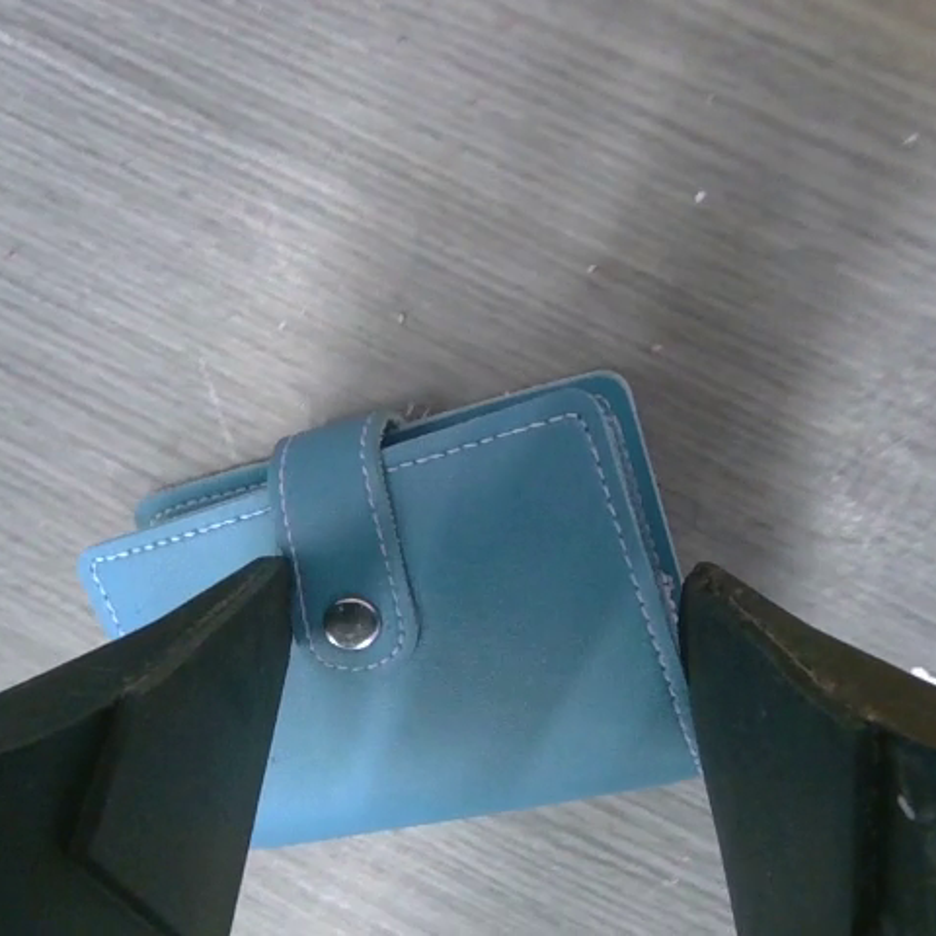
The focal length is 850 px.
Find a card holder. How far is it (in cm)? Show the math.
Location: (463, 605)
Endpoints: (350, 419), (424, 824)
Size in the image = sqrt((424 - 350)**2 + (824 - 419)**2) = 412 px
Physical size ~ 7.5 cm
Depth = focal length * physical size / size in the image = 850 * 7.5 / 412 = 15.5 cm
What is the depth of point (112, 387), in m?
0.169
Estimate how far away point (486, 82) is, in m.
0.140
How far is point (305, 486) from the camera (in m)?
0.142
